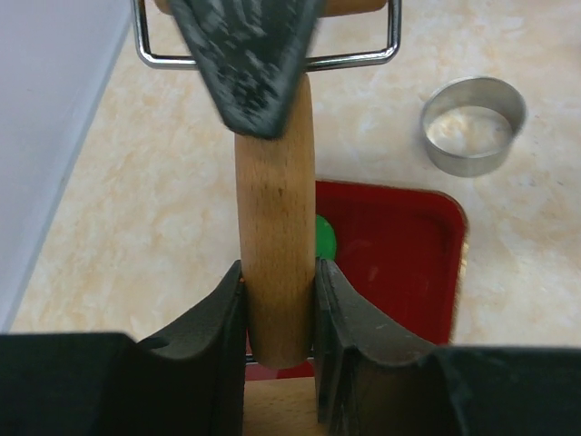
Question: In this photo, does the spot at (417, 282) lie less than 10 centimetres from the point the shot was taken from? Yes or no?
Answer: no

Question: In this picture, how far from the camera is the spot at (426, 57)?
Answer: That's 35.6 centimetres.

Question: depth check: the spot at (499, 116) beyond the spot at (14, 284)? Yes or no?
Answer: no

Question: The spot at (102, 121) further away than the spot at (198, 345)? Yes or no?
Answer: yes

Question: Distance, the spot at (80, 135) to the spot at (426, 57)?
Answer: Approximately 41.4 centimetres.

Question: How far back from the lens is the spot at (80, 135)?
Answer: I'd say 49.0 centimetres.

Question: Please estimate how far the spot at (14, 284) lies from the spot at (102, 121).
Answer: Best guess: 21.7 centimetres.

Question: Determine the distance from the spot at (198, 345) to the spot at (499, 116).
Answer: 32.2 centimetres

